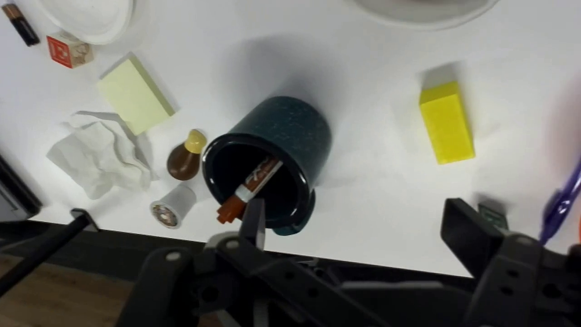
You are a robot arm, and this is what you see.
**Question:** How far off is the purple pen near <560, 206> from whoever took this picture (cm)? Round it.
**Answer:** It's about 29 cm away.

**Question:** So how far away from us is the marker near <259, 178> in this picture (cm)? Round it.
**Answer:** I'd estimate 31 cm.

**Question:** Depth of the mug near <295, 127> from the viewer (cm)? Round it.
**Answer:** Estimated at 29 cm.

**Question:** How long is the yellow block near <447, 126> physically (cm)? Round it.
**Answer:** I make the yellow block near <447, 126> about 6 cm.

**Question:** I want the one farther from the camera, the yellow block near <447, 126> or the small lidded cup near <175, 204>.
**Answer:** It's the small lidded cup.

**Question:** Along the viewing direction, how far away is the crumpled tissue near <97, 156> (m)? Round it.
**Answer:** That's 0.48 m.

